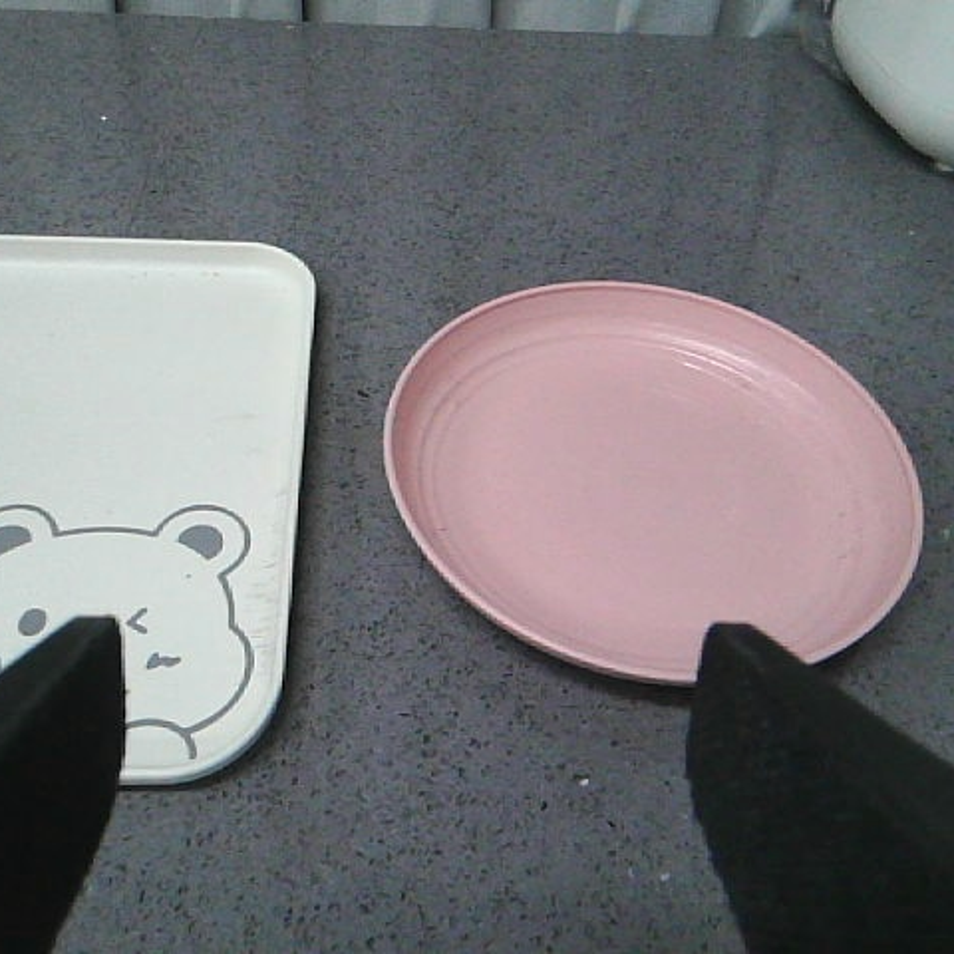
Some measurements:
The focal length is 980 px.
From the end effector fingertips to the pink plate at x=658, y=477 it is 0.288 m.
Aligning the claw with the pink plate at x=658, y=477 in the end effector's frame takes 0.099 m right and 0.082 m down.
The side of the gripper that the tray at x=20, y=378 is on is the left.
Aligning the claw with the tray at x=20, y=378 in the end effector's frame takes 0.164 m left and 0.053 m down.
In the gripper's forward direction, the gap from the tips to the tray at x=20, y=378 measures 0.301 m.
